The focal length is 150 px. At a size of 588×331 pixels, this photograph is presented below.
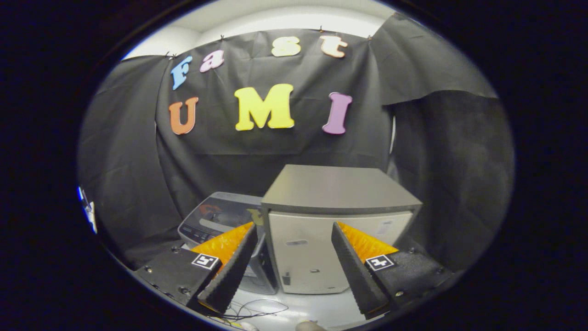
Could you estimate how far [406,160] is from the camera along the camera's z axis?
669 millimetres

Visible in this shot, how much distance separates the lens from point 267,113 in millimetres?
808

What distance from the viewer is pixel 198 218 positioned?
21.66 inches

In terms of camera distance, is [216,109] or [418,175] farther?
[216,109]

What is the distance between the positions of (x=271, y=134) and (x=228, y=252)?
2.735 feet

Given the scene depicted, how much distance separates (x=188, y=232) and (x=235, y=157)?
0.616 metres

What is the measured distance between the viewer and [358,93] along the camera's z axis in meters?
0.760

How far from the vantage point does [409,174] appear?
2.114 feet

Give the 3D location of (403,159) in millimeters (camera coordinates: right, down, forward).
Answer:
(608, -50, 696)

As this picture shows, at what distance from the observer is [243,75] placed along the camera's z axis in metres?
0.722

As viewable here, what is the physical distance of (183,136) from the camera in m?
0.837

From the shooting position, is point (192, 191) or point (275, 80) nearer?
point (275, 80)

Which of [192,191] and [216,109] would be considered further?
[192,191]

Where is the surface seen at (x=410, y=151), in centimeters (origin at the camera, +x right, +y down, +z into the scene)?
(61.2, -9.6, 62.7)

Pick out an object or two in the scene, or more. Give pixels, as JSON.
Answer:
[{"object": "boxy grey cabinet", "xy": [312, 248]}, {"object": "washing machine", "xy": [220, 219]}, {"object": "white desk", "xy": [317, 310]}]

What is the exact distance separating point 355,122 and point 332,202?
699 millimetres

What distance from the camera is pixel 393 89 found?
0.598 metres

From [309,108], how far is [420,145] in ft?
2.180
